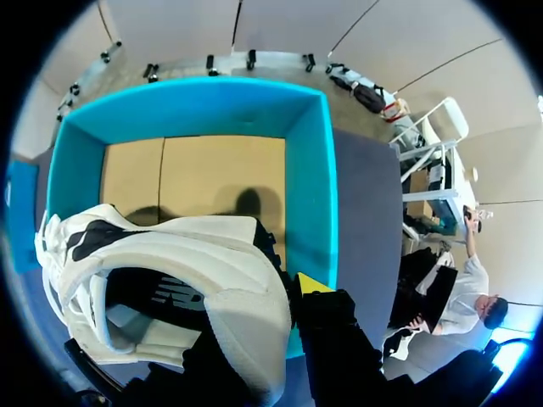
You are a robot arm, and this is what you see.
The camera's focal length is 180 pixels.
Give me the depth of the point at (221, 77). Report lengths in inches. Around 5.4 in
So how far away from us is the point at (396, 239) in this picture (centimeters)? Around 38.1 cm
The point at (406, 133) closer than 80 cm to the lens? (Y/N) N
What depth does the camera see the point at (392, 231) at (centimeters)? Around 37.6 cm
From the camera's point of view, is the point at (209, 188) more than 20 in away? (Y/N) N
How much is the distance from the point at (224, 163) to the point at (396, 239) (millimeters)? Around 424 mm
